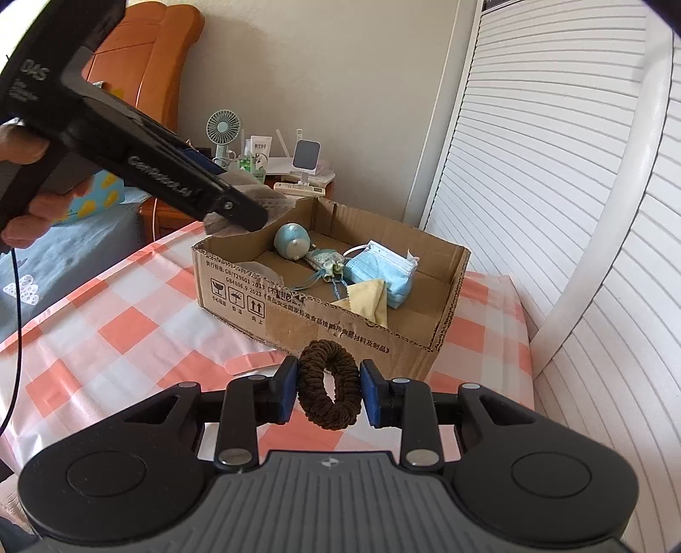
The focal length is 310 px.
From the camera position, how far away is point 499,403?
7.6 centimetres

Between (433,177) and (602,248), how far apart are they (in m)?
0.803

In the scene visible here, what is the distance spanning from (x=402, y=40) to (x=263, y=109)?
0.511 meters

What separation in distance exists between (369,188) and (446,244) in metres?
0.700

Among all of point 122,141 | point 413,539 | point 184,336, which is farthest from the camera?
point 184,336

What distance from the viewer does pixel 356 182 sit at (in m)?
1.054

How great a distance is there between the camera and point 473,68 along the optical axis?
2.311 feet

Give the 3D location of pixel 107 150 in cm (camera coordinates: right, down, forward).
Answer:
(-9.1, -5.8, 9.7)

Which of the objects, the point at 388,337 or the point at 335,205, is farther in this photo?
the point at 335,205

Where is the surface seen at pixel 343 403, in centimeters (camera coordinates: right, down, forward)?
(0.6, 4.7, 12.7)

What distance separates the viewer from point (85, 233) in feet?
1.885

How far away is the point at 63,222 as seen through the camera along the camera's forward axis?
0.583 metres

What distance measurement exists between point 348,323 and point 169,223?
62.3 cm

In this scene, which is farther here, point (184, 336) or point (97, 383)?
point (184, 336)

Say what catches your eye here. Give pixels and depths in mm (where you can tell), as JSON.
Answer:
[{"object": "box", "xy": [340, 324], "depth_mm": 256}, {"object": "brown scrunchie", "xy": [329, 389]}]

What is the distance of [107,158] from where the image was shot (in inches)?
3.89

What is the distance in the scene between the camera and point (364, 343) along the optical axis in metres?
0.253

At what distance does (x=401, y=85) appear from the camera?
0.843m
